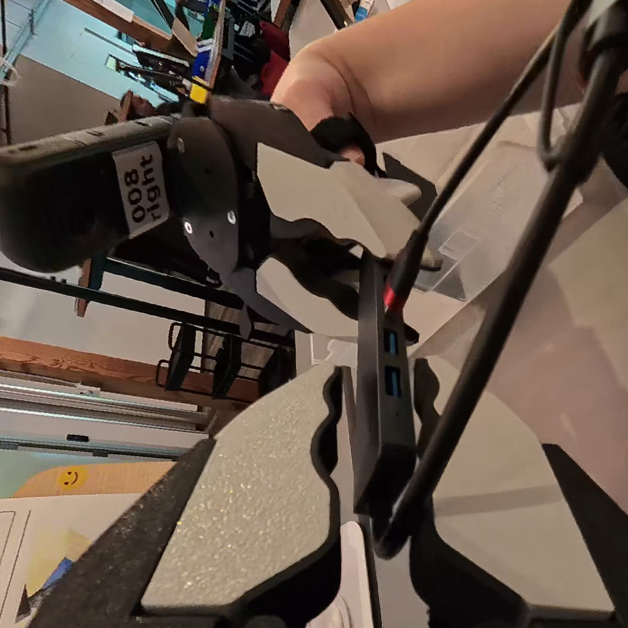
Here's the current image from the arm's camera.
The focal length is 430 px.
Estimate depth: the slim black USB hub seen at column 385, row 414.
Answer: 102 millimetres
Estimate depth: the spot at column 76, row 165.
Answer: 206 millimetres
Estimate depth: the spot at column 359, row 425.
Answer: 117 millimetres
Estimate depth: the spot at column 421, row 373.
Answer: 116 millimetres
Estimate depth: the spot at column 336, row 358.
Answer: 521 millimetres
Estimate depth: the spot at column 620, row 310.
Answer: 271 millimetres
